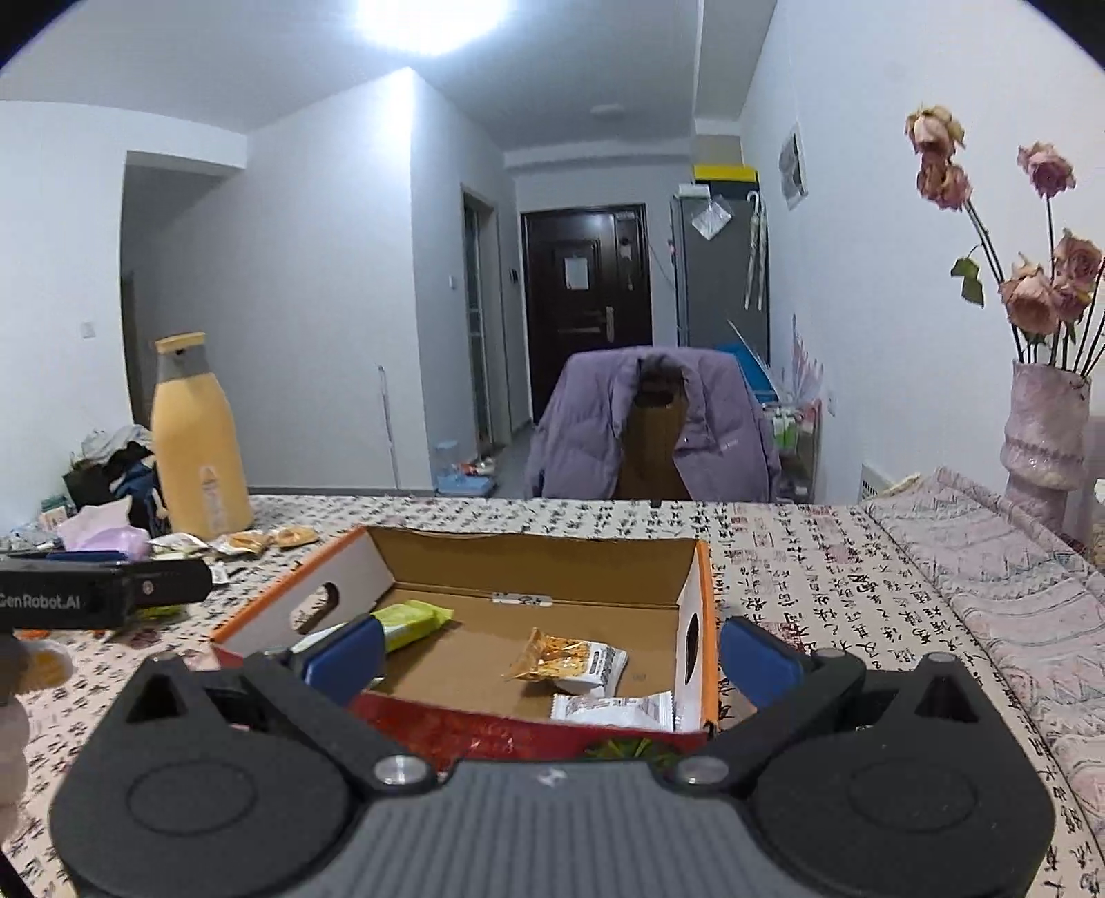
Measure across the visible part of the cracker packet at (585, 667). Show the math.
Physical size ~ 7.4 cm
Endpoints: (522, 651), (620, 677)
Size in the image = sqrt((620 - 522)**2 + (677 - 651)**2) = 101 px
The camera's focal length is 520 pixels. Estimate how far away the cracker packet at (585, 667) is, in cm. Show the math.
Distance from the camera = focal length * physical size / size in the image = 520 * 7.4 / 101 = 38.1 cm
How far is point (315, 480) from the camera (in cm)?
308.5
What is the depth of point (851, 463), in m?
1.493
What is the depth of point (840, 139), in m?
1.181
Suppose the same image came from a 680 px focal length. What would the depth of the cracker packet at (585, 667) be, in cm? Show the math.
Distance from the camera = focal length * physical size / size in the image = 680 * 7.4 / 101 = 49.8 cm
